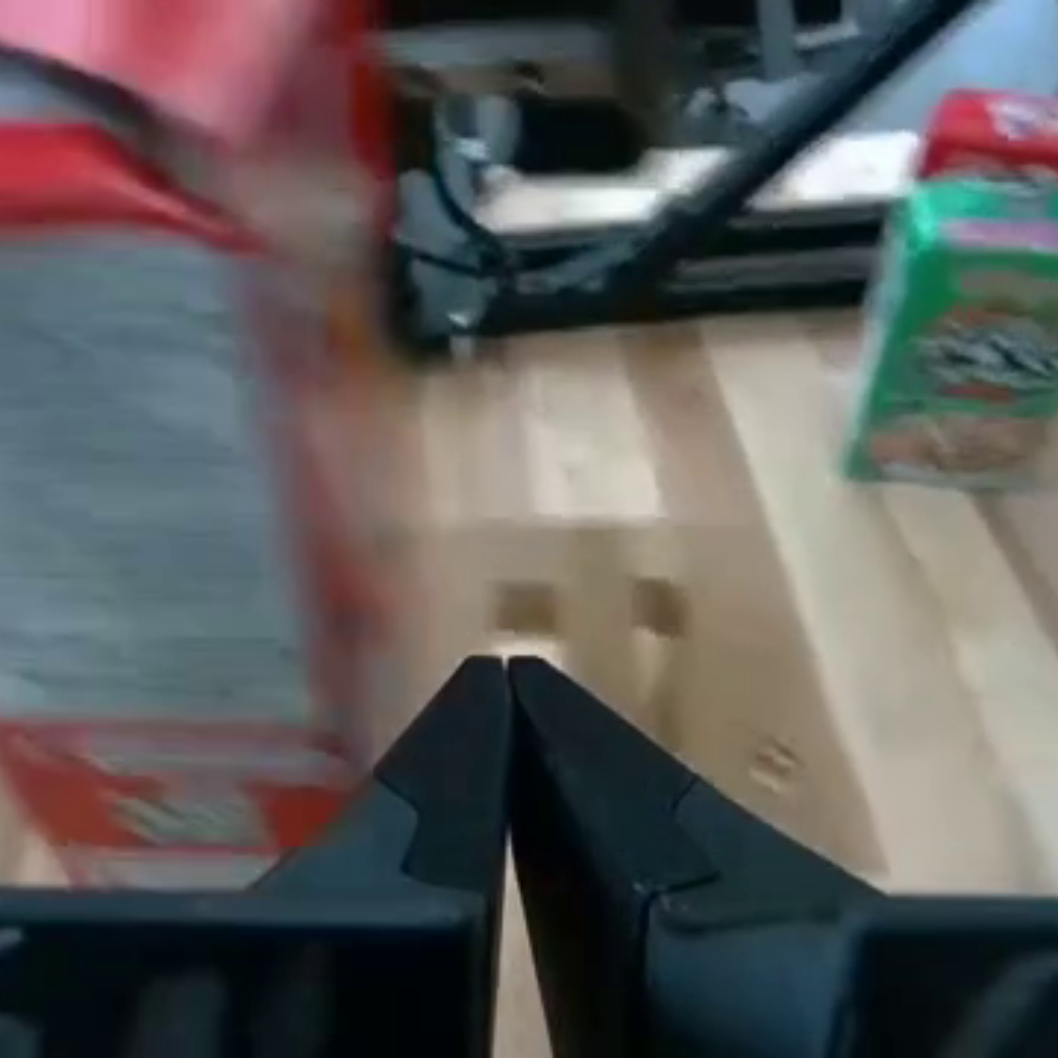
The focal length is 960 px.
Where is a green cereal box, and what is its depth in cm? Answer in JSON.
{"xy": [997, 307], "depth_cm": 35.1}
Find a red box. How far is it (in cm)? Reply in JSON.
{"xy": [1003, 133], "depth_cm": 37.6}
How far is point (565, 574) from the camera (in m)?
0.406
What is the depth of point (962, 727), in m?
0.339
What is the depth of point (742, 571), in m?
0.397
